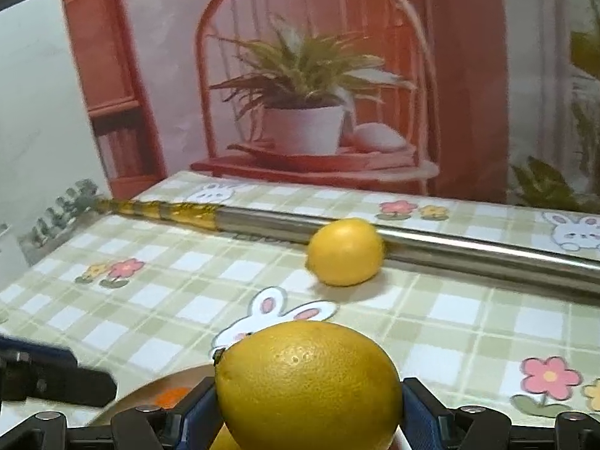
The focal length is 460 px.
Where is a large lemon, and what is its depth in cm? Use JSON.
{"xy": [307, 400], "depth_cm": 12.1}
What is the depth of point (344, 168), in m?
0.755
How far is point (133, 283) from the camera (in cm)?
43.8
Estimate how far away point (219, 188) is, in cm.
63.4
